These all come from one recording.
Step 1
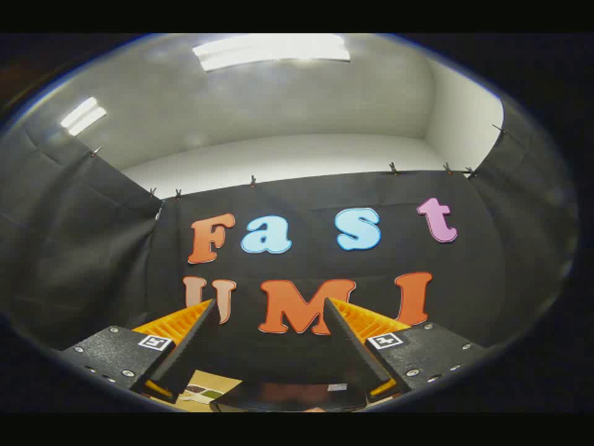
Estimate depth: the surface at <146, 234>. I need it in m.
0.914

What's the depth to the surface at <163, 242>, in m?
0.919

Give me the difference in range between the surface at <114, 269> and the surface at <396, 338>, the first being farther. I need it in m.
0.592

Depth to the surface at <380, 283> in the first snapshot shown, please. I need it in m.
0.656

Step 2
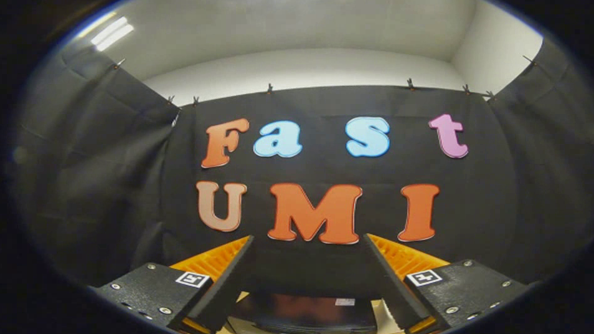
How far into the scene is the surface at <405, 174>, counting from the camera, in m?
0.697

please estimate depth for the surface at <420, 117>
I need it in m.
0.763

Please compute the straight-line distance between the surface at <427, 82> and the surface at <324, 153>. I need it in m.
1.470

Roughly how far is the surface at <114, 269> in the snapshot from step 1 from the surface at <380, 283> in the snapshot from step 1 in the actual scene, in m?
1.188

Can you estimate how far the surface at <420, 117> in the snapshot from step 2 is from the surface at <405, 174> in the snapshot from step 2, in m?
0.329

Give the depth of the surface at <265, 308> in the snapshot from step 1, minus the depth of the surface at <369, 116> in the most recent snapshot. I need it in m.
-0.139

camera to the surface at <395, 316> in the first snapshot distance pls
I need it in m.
0.581

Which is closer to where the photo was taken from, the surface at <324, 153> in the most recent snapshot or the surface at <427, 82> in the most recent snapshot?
surface at <324, 153> in the most recent snapshot

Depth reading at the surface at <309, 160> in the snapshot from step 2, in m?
0.804

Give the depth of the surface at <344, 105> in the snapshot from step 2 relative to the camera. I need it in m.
0.856

